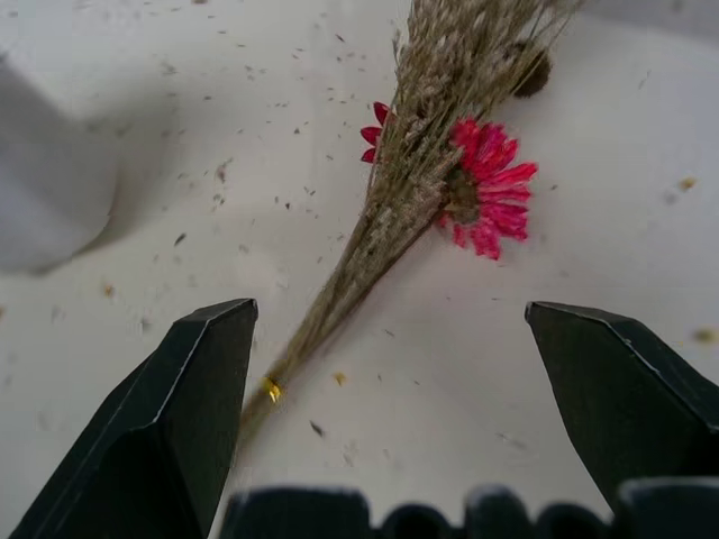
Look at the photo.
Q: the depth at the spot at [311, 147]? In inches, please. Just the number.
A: 9.0
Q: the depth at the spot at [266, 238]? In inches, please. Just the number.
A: 8.3
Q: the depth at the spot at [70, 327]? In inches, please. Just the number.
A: 7.6
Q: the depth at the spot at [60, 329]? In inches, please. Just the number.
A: 7.6
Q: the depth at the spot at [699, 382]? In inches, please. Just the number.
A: 2.5
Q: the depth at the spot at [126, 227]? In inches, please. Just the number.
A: 8.3
